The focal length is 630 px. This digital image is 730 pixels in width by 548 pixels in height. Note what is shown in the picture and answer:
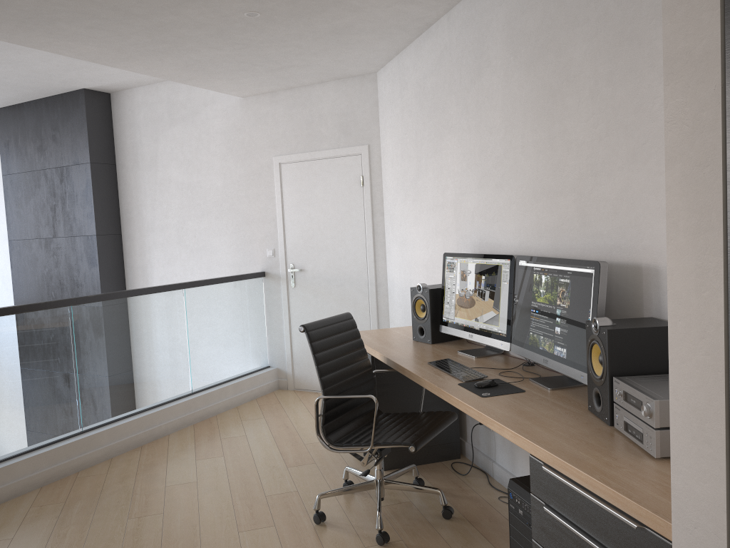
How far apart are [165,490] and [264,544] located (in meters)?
0.98

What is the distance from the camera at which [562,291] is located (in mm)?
2555

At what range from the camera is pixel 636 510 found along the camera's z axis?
154cm

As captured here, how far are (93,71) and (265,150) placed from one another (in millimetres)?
1734

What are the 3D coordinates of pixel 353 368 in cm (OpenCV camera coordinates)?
(-6, 50, 332)

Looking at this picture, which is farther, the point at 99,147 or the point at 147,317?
the point at 99,147

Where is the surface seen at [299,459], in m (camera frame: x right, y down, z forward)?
(-0.42, 1.18, 4.05)

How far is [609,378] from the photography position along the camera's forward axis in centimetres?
209

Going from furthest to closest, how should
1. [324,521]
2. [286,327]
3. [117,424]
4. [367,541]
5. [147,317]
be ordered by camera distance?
[286,327] > [147,317] > [117,424] > [324,521] > [367,541]

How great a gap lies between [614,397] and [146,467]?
3.08 metres

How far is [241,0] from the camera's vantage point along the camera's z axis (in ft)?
11.1

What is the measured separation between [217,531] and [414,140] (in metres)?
2.78

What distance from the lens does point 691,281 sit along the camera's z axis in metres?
1.31

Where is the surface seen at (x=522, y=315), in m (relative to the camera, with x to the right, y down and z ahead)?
(0.72, 0.19, 2.91)

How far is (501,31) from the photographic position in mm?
3167

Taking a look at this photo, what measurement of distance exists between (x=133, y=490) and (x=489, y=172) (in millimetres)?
2721

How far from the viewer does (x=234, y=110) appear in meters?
5.86

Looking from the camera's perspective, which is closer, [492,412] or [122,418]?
[492,412]

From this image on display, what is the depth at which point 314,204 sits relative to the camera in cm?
553

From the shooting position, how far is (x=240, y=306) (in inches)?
220

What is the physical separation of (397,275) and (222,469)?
1.97 meters

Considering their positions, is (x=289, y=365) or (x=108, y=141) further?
(x=108, y=141)

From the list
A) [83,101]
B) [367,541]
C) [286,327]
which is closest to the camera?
[367,541]
